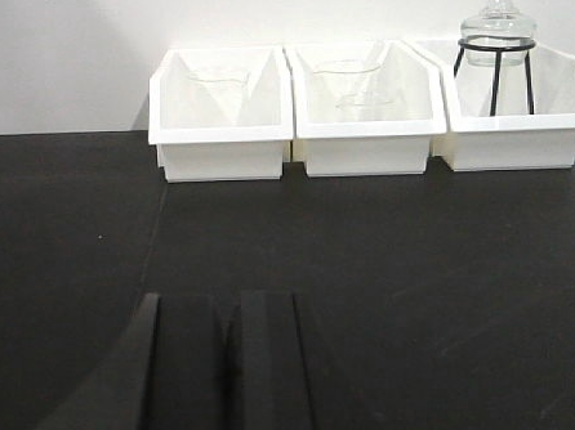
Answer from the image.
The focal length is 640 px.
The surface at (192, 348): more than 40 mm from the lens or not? yes
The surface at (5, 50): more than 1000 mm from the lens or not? no
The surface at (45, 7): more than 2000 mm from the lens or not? no
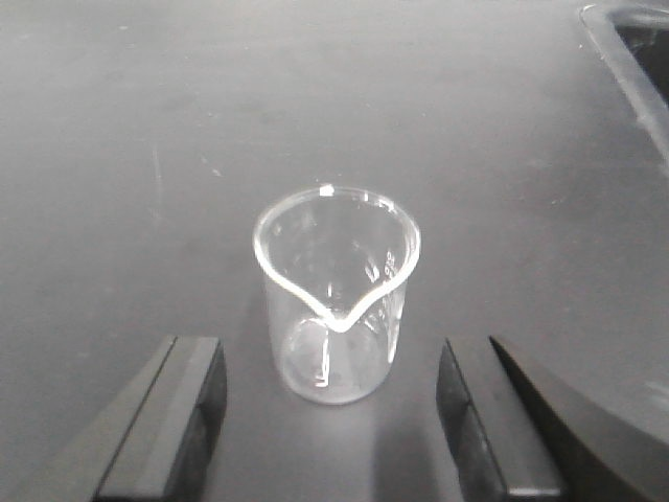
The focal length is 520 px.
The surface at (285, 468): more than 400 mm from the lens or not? no
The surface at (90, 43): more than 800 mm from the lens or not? no
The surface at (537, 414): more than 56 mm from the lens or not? yes
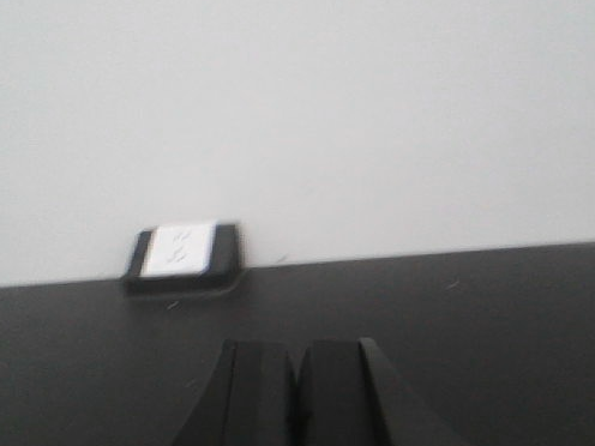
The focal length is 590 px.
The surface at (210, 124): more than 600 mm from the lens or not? yes
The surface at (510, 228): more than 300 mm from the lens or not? yes
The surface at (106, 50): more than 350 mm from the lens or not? yes
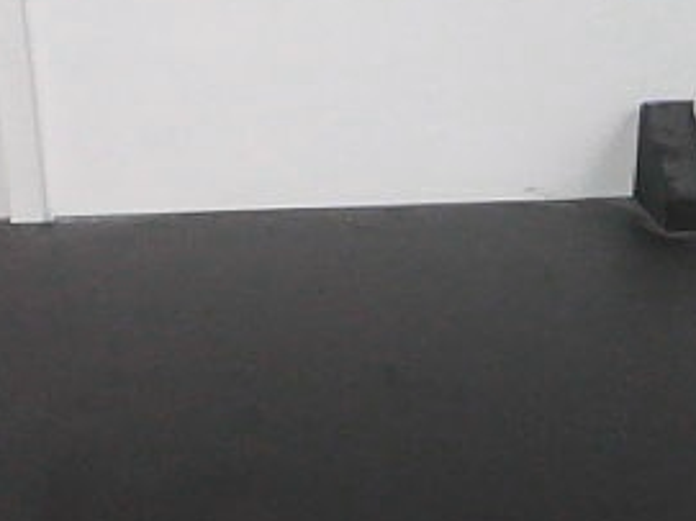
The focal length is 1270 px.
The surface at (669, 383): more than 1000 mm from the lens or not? no
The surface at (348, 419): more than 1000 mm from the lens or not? no
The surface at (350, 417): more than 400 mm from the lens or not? yes
